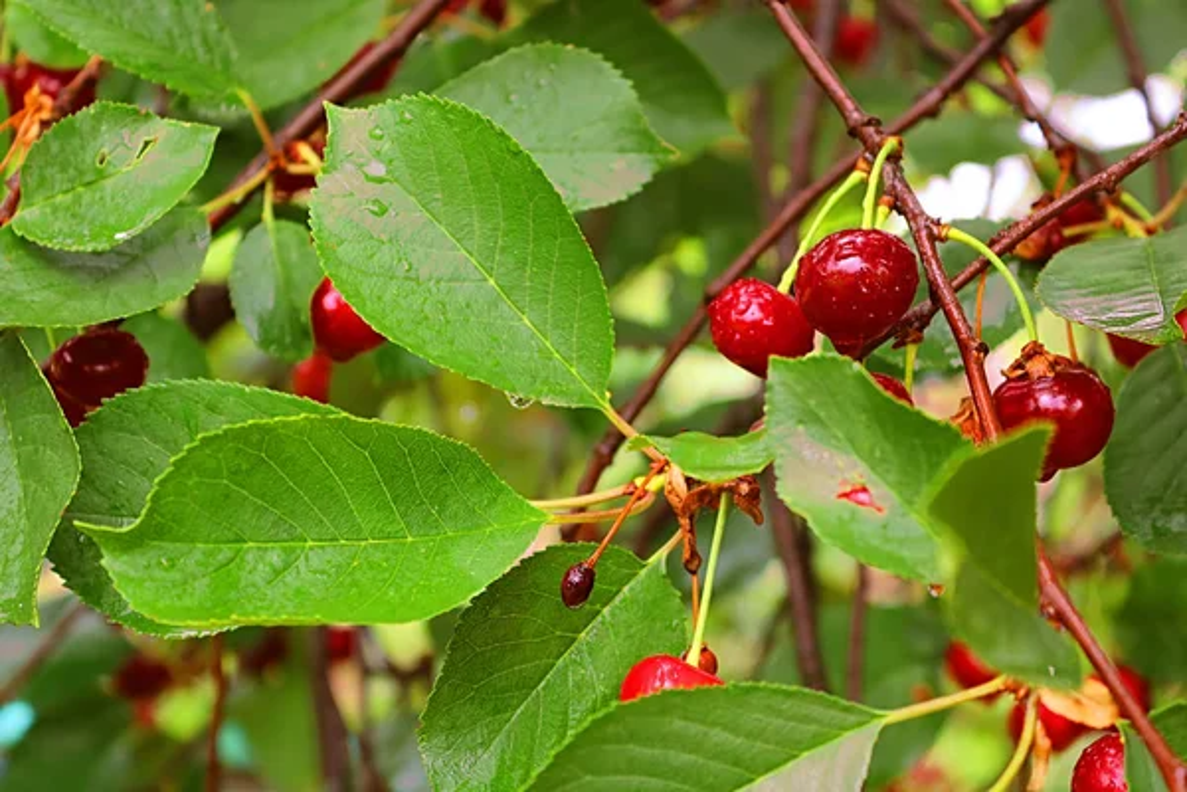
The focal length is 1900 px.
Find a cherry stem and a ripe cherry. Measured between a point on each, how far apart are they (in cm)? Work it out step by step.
Cherry stem: pixel (709, 581), depth ≈ 28.7 cm
Ripe cherry: pixel (1057, 406), depth ≈ 27.9 cm
Difference across the image ≈ 5.7 cm
Depth difference = 28.7 - 27.9 = 0.8 cm
Straight-line distance = sqrt(difference across the image^2 + depth difference^2) = sqrt(5.7^2 + 0.8^2) = 5.8 cm
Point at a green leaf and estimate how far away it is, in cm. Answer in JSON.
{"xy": [319, 527], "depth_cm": 26.9}
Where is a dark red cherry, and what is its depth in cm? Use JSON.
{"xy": [855, 286], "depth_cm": 28.3}
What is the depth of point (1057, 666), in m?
0.241
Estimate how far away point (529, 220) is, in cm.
29.9
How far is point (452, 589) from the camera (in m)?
0.271
